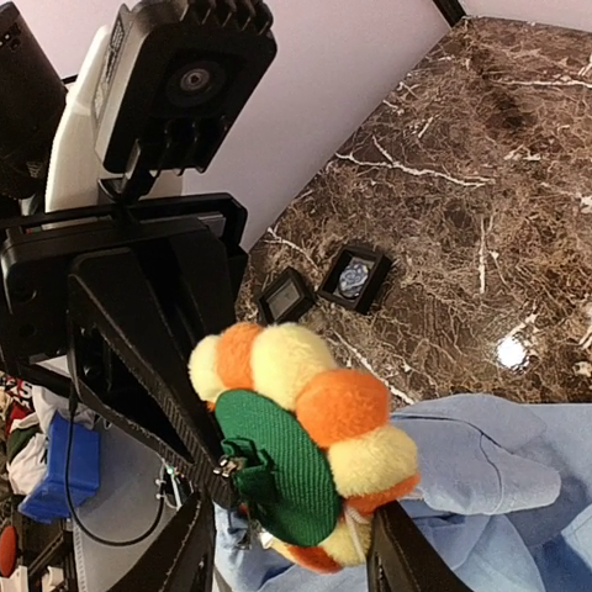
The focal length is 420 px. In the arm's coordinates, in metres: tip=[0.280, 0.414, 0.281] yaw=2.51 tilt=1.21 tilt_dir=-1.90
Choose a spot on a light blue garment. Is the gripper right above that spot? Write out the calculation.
Light blue garment: pixel (588, 533)
Spot straight below the gripper: (292, 511)
Gap right in the picture ≈ 0.060 m
Gap up in the picture ≈ -0.017 m
Picture right, in the arm's axes = (cos(yaw), sin(yaw)) = (cos(2.51), sin(2.51)) = (-0.807, 0.590)
Picture up, in the arm's axes = (-sin(yaw), cos(yaw)) = (-0.590, -0.807)
Move = gap right × picture right + gap up × picture up = 0.060 × (-0.807, 0.590) + (-0.017) × (-0.590, -0.807) = (-0.038, 0.049) m
New position = tip + move = (0.280, 0.414) + (-0.038, 0.049) = (0.242, 0.463) m
Distance to move = √((-0.038)² + 0.049²) = 0.062 m
Lined up (within 0.02 m)? 0.062 ≥ 0.02, so no
